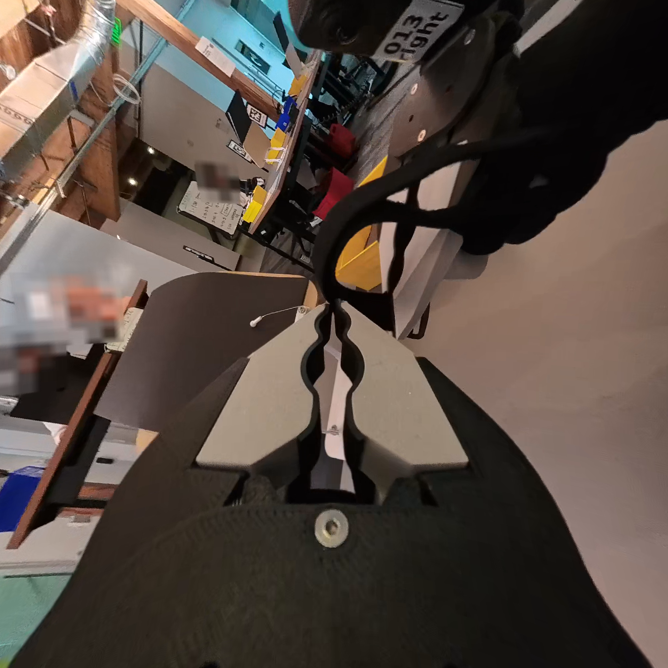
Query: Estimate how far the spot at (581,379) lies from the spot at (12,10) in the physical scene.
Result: approx. 475.6 centimeters
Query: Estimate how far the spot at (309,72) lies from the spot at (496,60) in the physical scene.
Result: approx. 387.9 centimeters
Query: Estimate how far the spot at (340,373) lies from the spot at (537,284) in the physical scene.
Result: approx. 38.2 centimeters
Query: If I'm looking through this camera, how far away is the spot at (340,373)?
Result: approx. 60.3 centimeters
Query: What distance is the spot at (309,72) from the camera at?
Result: approx. 296.0 centimeters
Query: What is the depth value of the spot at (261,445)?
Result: approx. 6.7 centimeters
